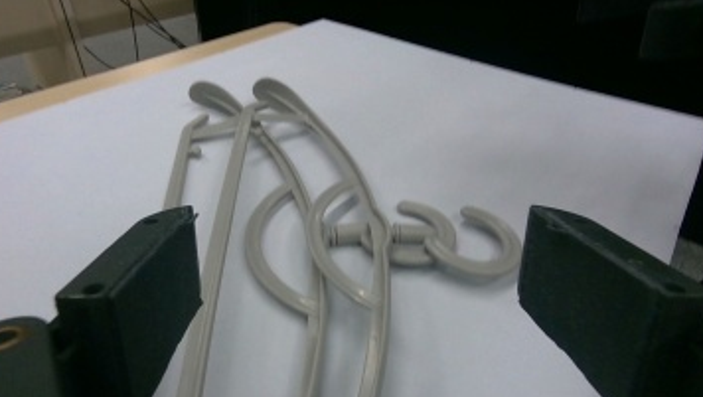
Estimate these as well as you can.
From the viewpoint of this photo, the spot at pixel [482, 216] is 293 millimeters away.
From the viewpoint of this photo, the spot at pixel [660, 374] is 69 millimeters away.
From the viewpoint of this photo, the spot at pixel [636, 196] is 338 millimeters away.
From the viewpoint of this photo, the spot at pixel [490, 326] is 232 millimeters away.
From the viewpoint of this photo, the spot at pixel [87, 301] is 61 millimeters away.
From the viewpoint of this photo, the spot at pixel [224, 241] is 265 millimeters away.
